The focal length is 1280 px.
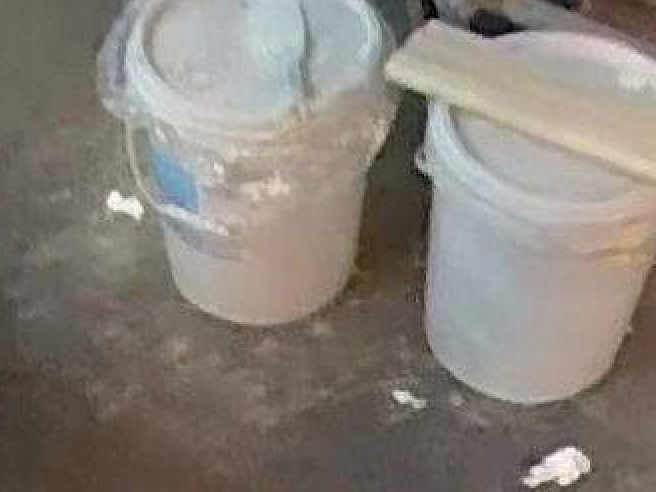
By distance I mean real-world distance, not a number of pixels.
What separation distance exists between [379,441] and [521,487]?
0.178 meters

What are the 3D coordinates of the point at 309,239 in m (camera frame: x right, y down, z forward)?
(-0.022, -0.008, 1.482)

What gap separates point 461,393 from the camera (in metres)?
1.555

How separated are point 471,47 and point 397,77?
88 mm

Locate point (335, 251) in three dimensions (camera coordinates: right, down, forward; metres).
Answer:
(0.008, 0.006, 1.510)

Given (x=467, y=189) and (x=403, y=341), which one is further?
(x=403, y=341)

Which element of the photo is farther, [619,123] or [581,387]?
[581,387]

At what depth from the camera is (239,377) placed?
149.6 centimetres

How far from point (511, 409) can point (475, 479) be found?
0.106m

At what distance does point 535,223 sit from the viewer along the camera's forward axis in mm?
1300

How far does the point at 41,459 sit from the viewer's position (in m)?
1.409

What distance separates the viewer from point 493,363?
4.920 ft

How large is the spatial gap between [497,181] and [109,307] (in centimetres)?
52.1

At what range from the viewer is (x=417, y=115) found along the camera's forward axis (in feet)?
4.664

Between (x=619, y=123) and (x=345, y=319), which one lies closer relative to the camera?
(x=619, y=123)

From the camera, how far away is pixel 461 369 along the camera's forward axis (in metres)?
1.540

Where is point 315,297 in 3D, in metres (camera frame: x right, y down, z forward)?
(-0.016, 0.062, 1.565)

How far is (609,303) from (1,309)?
28.11 inches

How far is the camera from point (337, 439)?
150.5 cm

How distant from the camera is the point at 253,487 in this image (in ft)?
4.695

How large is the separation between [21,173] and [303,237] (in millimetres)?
403
